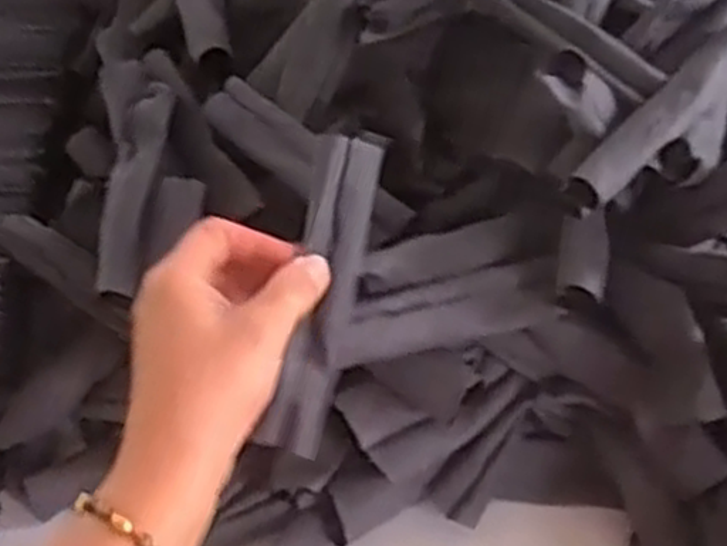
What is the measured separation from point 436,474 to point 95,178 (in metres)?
0.28

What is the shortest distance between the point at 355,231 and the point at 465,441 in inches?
6.13

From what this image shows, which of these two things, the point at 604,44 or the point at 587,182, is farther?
the point at 604,44

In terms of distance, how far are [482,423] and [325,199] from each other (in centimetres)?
17.5

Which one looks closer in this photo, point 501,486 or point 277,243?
point 277,243

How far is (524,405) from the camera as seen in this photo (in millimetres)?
579

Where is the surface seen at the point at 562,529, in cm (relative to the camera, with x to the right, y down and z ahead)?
(11.0, 14.2, 57.9)

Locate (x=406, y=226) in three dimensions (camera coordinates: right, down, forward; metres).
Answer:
(0.024, -0.026, 0.583)

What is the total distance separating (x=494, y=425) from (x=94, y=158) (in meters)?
0.31

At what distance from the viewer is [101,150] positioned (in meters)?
0.67

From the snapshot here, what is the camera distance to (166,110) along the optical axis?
634 mm

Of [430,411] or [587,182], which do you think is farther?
[430,411]

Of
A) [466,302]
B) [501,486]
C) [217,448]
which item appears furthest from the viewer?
[501,486]

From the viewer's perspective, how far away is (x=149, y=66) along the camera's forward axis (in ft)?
2.15

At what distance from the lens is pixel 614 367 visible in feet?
1.83

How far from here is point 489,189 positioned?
618 mm

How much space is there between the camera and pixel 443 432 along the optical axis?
55.9 cm

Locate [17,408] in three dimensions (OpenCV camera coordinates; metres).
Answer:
(-0.198, 0.078, 0.578)

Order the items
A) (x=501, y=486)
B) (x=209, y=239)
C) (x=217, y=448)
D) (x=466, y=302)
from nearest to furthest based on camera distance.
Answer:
(x=217, y=448) → (x=209, y=239) → (x=466, y=302) → (x=501, y=486)

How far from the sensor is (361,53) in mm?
626

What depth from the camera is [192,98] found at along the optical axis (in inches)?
25.00

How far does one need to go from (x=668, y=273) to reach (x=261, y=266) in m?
0.20

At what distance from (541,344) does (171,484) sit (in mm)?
243
